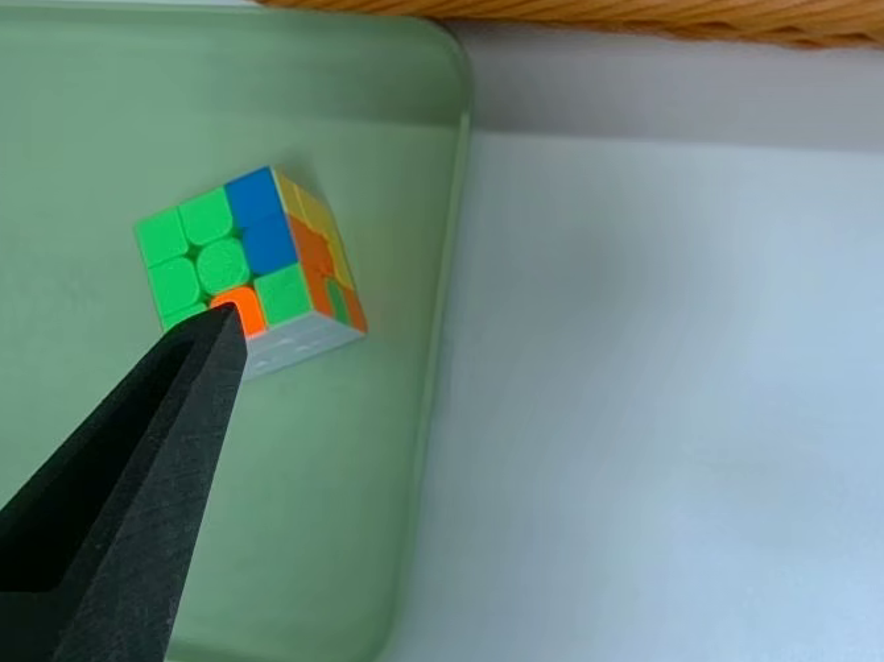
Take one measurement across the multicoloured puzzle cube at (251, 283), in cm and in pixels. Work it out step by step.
Physical size ≈ 7.1 cm
Edges: (217, 189), (283, 367)
Size in pixels = sqrt((283 - 217)^2 + (367 - 189)^2) = 190 px
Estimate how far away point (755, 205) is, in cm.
32.2
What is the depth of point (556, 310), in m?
0.33
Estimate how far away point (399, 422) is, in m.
0.34
